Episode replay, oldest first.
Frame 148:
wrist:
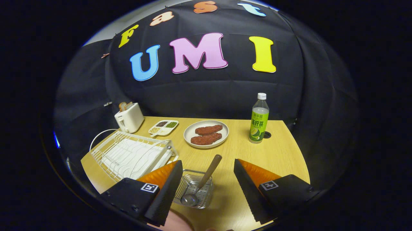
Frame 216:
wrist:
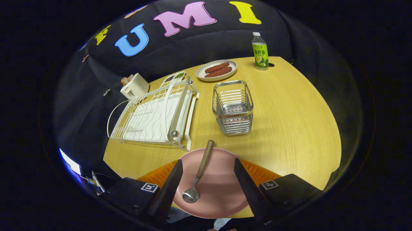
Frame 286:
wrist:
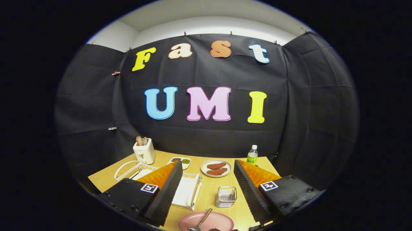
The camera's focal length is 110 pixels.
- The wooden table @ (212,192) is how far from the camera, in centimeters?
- Close to 39.0 cm.
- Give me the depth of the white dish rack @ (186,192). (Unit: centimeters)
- About 37.5 cm from the camera.
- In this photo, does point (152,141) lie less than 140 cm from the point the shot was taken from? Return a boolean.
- True
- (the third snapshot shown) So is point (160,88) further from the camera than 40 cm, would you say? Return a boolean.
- True
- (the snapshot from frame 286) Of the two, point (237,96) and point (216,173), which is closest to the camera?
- Point (216,173) is in front.
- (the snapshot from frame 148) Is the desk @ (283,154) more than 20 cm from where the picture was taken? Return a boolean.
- True
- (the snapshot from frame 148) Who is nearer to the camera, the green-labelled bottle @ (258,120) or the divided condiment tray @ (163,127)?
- The green-labelled bottle.
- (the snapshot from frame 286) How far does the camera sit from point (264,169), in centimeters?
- Point (264,169) sits about 54.8 cm away.
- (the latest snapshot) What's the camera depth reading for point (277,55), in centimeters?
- Estimated at 71.1 cm.
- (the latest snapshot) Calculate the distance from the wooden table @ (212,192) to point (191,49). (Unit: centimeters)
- roughly 118.3 cm
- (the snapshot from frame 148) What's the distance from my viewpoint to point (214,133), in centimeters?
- Its depth is about 42.9 cm.
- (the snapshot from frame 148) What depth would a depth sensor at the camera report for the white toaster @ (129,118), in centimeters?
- It's about 49.0 cm away.
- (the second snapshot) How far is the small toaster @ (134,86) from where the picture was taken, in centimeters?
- Somewhere near 46.5 cm.
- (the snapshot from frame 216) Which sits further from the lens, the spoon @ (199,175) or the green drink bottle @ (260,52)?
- I think the green drink bottle.
